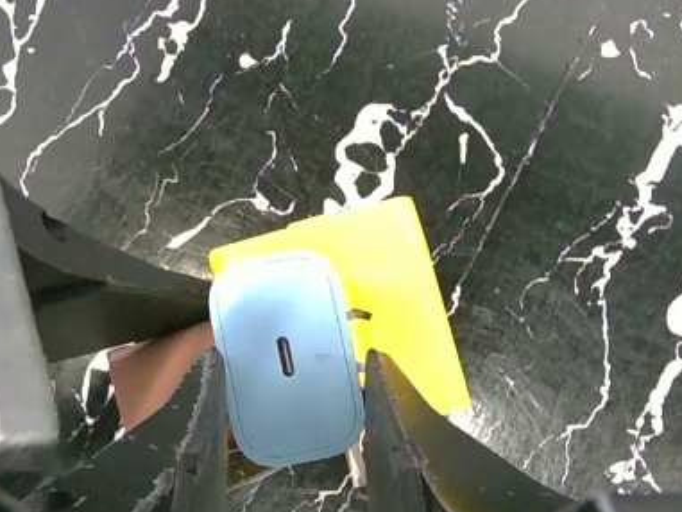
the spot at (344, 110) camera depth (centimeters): 26.9
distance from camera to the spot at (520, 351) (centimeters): 24.7
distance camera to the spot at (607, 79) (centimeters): 26.3
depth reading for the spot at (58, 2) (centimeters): 28.8
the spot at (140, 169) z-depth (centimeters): 27.1
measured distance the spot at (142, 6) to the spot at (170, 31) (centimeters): 1.7
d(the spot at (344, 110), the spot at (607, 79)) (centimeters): 9.7
